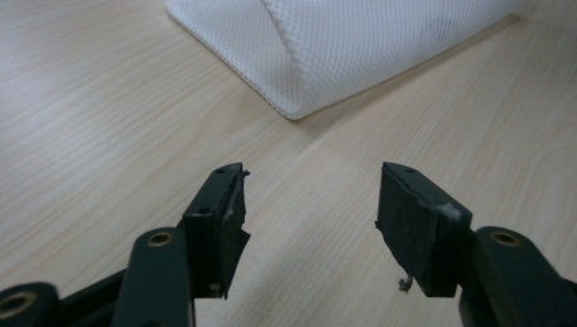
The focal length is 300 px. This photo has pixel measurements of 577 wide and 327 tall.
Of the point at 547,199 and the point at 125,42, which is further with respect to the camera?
the point at 125,42

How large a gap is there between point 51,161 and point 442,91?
0.903 feet

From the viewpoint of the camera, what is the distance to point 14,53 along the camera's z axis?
0.243 metres

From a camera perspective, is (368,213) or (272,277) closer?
(272,277)

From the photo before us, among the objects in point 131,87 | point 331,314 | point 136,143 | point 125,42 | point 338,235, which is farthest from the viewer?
point 125,42

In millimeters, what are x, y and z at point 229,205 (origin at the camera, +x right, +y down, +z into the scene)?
(-16, 11, 80)

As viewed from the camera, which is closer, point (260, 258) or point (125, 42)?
point (260, 258)

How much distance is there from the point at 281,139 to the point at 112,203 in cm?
10.5

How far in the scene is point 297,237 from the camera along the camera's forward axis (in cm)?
15.4

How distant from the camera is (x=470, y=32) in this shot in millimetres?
267

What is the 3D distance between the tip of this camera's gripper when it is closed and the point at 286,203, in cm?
5.6

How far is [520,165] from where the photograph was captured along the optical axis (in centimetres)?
19.0

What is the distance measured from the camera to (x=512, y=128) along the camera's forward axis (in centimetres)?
20.9

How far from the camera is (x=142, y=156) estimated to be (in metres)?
0.183

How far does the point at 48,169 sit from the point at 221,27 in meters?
0.181

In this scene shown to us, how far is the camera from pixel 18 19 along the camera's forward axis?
274mm

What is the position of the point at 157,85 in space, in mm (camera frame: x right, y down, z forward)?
(-101, -60, 225)

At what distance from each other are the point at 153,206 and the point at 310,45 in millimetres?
136

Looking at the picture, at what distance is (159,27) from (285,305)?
10.47 inches

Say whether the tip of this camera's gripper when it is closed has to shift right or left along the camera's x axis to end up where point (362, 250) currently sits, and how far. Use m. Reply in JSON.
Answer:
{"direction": "right", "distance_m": 0.028}

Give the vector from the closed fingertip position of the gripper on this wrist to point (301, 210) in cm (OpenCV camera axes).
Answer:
(-0.2, 1.8, 5.0)

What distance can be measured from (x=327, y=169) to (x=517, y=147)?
13.4cm

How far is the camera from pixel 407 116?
21.2 centimetres

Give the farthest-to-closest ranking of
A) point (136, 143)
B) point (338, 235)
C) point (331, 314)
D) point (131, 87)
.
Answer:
1. point (131, 87)
2. point (136, 143)
3. point (338, 235)
4. point (331, 314)

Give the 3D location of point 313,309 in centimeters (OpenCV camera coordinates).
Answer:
(1.1, 6.6, 13.3)

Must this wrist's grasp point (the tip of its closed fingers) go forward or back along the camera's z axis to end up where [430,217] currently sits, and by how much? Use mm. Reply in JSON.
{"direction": "back", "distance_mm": 42}

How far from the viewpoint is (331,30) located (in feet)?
0.641
